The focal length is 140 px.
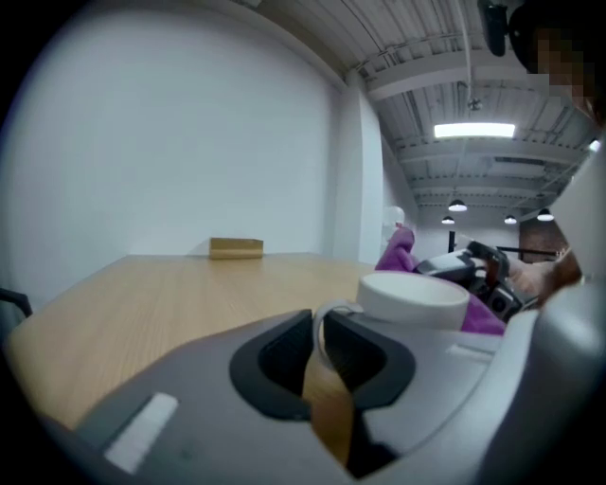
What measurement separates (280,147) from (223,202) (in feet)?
1.561

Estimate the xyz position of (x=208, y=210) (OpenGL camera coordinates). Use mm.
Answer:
(-446, 130, -547)

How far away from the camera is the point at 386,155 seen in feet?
6.912

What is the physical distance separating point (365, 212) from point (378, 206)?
0.988ft

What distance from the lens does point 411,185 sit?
3.219 m

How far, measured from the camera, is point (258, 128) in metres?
0.647

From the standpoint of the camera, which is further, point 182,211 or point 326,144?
point 326,144

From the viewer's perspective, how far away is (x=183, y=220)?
18.67 inches

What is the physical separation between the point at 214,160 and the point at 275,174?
1.089 feet

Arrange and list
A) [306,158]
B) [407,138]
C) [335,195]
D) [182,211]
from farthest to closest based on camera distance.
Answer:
[407,138] → [335,195] → [306,158] → [182,211]

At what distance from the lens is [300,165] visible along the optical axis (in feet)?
2.892

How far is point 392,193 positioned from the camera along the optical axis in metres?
2.348

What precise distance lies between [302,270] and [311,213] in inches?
22.96

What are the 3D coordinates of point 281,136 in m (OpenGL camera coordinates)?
(-0.173, 0.635, -0.757)

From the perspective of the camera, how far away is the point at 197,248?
0.523 m

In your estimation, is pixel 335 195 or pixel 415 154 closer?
pixel 335 195

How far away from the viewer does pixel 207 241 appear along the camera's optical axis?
552 millimetres

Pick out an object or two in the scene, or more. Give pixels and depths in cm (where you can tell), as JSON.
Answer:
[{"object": "thin handle", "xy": [318, 328]}, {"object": "block", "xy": [235, 249], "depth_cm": 53.5}, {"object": "mug", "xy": [415, 296]}]
